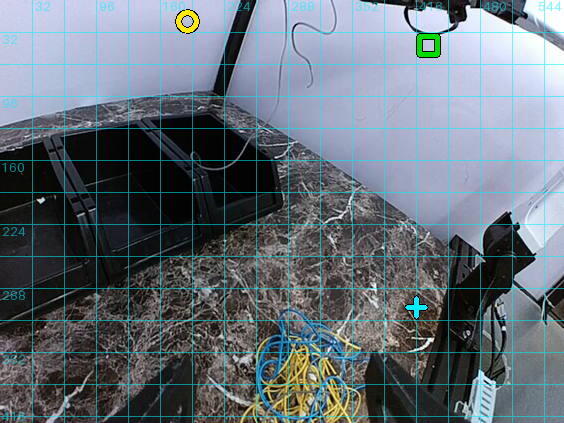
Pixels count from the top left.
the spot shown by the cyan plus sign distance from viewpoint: 37 centimeters
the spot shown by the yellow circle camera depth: 59 centimeters
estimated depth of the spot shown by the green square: 49 centimeters
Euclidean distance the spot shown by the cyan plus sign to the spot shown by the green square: 49 centimeters
